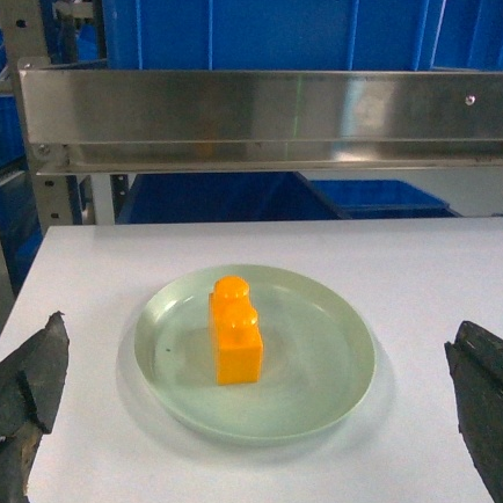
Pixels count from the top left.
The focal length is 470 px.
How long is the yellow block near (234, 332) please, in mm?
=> Probably 78 mm.
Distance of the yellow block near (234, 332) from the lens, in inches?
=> The yellow block near (234, 332) sits about 12.5 in away.
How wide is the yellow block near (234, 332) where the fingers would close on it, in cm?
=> Probably around 3.6 cm.
